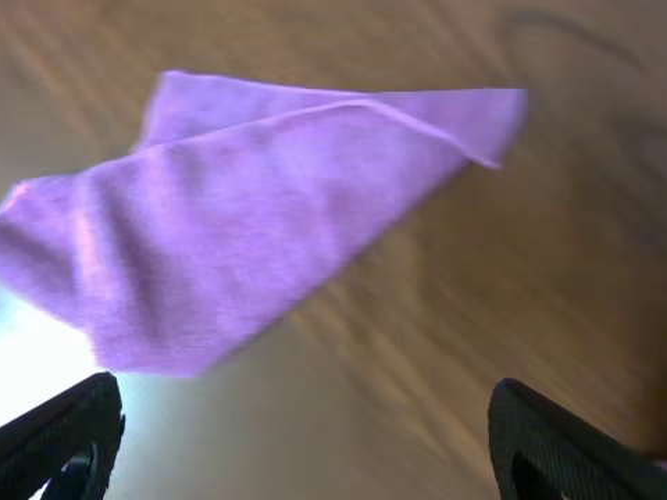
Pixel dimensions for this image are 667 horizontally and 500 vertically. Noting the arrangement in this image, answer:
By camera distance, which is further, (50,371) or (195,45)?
(195,45)

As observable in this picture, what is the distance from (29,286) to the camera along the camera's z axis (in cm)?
26.3

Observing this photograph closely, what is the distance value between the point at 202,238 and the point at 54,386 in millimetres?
127

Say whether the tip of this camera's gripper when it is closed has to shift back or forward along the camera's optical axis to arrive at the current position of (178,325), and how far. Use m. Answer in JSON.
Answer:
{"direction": "forward", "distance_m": 0.177}

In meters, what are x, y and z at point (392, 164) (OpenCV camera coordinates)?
(0.037, -0.054, 0.291)

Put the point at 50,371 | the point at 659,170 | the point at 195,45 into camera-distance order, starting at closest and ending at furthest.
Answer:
1. the point at 50,371
2. the point at 195,45
3. the point at 659,170

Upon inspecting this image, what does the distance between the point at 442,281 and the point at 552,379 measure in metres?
0.093

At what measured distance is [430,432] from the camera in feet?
0.932

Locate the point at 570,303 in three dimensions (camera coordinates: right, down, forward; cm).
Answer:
(15.1, 3.4, 29.8)

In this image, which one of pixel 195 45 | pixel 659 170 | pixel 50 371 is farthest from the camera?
pixel 659 170

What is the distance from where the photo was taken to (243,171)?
0.281m

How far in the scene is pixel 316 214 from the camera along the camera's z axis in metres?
0.284

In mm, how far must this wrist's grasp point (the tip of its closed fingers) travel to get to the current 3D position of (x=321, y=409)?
194

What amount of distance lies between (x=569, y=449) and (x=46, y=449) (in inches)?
3.13

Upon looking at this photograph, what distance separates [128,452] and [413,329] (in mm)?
190

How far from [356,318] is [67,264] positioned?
0.182 m

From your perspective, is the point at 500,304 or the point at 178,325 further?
the point at 500,304

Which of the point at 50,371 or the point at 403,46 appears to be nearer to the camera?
the point at 50,371

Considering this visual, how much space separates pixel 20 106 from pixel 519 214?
325mm

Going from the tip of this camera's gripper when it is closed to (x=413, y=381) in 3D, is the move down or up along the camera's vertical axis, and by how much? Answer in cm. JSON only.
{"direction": "down", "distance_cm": 4.7}

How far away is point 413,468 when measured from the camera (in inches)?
11.11

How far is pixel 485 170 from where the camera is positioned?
0.297m

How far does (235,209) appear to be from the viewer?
27.9cm

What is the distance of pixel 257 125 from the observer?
0.928 ft

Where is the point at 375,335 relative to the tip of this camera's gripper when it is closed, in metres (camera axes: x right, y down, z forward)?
(0.033, 0.019, 0.189)

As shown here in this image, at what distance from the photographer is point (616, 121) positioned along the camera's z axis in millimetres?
309

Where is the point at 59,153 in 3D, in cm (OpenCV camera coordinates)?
(-17.2, -6.1, 27.0)
